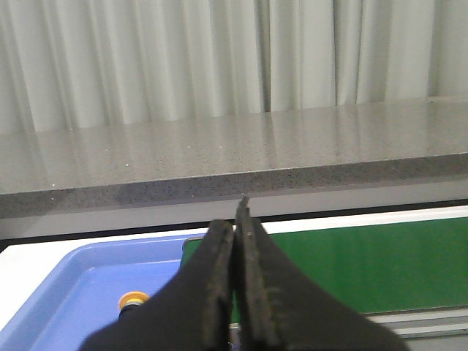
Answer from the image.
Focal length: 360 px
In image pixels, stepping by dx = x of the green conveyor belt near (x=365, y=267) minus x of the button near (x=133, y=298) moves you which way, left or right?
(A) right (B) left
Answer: (A) right
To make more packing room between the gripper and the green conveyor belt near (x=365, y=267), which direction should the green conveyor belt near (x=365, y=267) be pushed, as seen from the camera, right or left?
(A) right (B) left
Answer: (A) right
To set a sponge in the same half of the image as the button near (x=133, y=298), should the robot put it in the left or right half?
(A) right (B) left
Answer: (B) left
